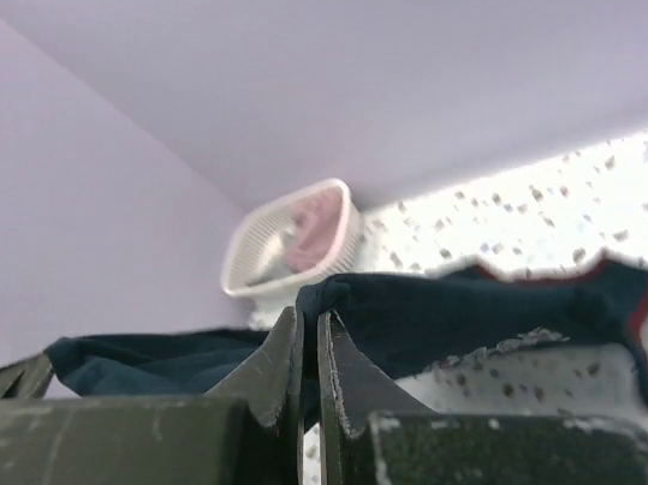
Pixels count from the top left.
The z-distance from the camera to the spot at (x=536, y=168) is 81.0 cm.
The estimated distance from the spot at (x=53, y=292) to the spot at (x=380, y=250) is 61.5 cm.
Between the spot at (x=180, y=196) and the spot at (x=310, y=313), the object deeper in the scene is the spot at (x=180, y=196).
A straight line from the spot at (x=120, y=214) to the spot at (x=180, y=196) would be 15.6 cm long.
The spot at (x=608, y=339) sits 57.7 cm from the camera.
